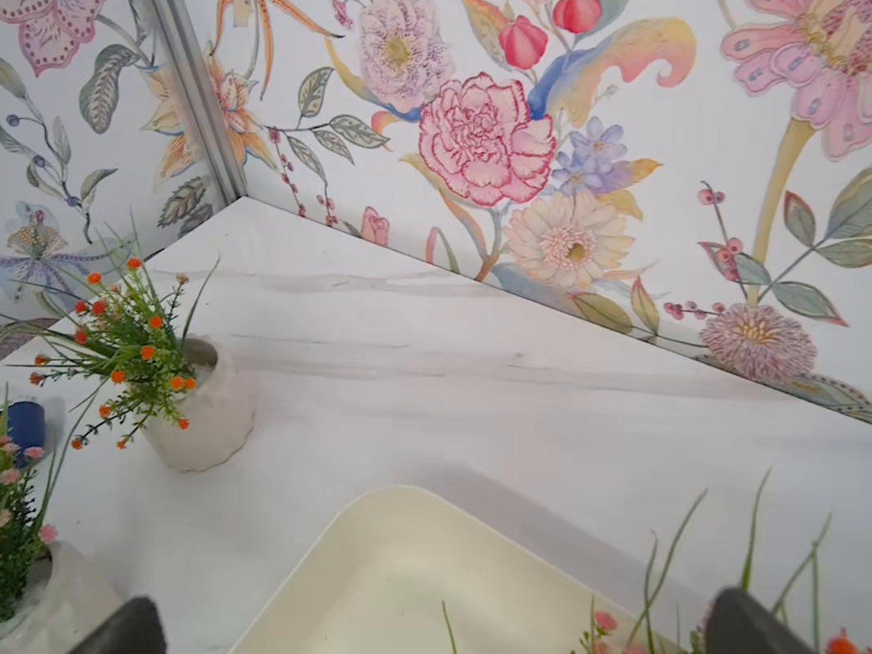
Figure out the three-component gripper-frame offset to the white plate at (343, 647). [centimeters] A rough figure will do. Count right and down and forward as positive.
(-6, +26, +18)
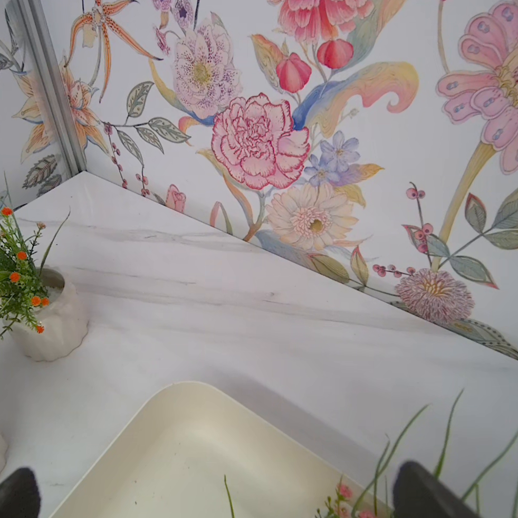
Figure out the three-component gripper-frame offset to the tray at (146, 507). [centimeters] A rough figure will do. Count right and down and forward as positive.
(-6, +24, +16)
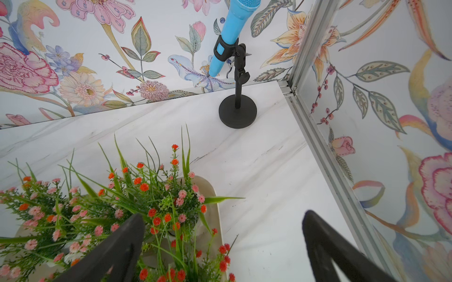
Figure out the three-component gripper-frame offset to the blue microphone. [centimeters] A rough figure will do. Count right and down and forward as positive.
(+3, -13, +25)
